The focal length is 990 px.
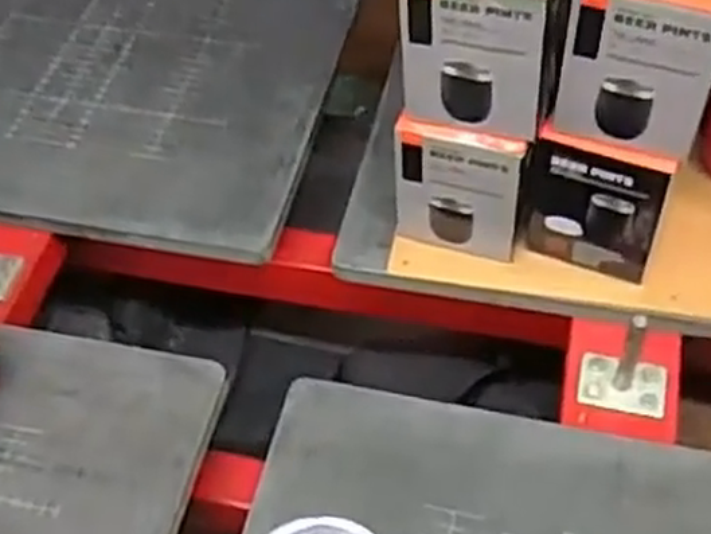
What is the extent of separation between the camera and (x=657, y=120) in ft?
1.97

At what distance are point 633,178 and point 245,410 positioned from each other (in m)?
0.43

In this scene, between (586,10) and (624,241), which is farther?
(624,241)

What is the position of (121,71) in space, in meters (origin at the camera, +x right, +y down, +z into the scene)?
(-0.210, -0.175, 0.888)

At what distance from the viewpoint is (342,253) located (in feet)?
2.49

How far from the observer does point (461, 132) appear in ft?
2.12

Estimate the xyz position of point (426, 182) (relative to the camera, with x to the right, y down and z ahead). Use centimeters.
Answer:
(5.0, -6.0, 69.4)

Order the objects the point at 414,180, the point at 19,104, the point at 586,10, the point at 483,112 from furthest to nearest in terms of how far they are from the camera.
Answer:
the point at 19,104, the point at 414,180, the point at 483,112, the point at 586,10

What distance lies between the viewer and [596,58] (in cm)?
58.4

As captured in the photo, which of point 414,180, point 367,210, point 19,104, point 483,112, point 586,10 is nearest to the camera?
point 586,10

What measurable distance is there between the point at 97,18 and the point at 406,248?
15.93 inches

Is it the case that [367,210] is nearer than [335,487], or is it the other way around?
[335,487]

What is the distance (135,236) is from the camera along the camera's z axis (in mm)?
793

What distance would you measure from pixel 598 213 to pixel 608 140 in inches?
2.41

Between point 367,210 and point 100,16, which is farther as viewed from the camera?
point 100,16

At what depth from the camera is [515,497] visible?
623 mm

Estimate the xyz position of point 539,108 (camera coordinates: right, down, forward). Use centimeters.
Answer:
(11.8, -10.2, 62.6)

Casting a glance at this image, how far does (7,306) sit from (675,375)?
49.8cm

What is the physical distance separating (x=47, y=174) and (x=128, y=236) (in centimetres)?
9.6

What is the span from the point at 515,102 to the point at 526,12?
6.8 centimetres

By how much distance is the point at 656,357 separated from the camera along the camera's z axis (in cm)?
69.1

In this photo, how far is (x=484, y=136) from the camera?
64.3 centimetres

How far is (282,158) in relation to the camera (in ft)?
2.67
